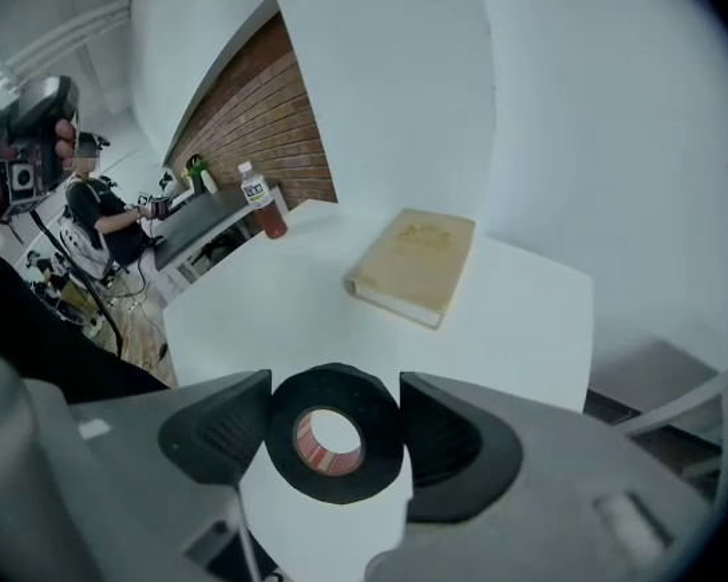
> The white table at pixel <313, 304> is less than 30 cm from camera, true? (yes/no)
no
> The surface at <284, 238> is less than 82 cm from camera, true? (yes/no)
yes
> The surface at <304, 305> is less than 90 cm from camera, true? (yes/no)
yes
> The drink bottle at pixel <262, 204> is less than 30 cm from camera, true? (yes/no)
no
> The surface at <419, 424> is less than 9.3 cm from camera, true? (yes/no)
yes
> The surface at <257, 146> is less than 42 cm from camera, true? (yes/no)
no
